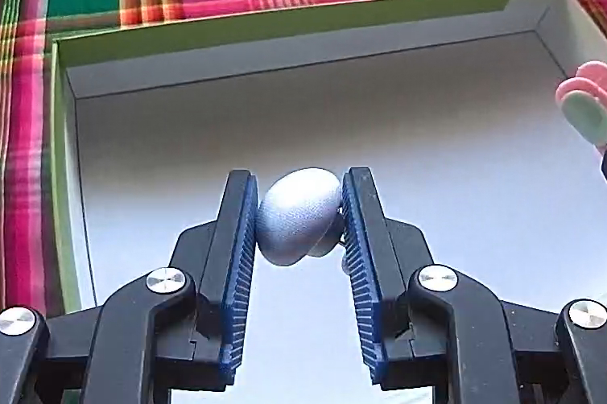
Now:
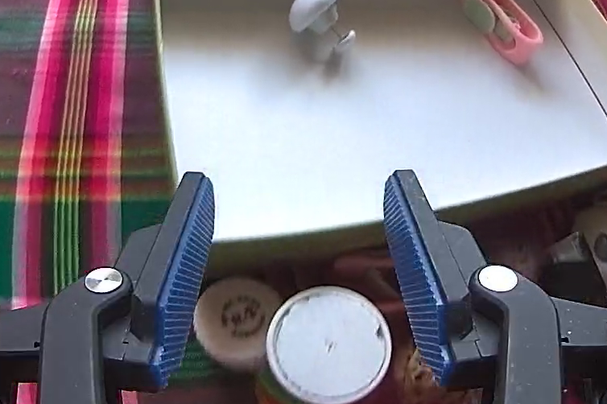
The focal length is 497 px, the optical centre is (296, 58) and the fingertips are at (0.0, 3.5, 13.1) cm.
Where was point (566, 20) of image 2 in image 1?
[582, 65]
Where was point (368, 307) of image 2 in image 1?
out of view
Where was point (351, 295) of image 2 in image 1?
out of view
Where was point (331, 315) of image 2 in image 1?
out of view
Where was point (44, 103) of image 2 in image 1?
out of view
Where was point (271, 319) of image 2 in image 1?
out of view
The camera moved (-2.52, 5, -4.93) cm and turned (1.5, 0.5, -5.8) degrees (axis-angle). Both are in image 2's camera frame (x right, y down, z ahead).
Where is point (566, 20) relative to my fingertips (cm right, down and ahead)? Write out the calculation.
Same point in image 1: (582, 65)
Lens distortion: too large to triangulate
Estimated depth ≈ 27.4 cm
Right of the camera ≈ 16.6 cm
Down from the camera ≈ -2.3 cm
From the fingertips = (right, down, depth) − fingertips = (16.6, -2.3, 27.4) − (0.0, 3.5, 13.1) = (16.6, -5.8, 14.3) cm
Between the fingers? no
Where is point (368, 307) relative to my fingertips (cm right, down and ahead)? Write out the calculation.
Same point in image 1: out of view, so can't triangulate
Estimated depth ≈ 12.5 cm
Right of the camera ≈ 2.0 cm
Down from the camera ≈ 7.0 cm
From the fingertips = (right, down, depth) − fingertips = (2.0, 7.0, 12.5) − (0.0, 3.5, 13.1) = (2.0, 3.5, -0.6) cm
Between the fingers? no
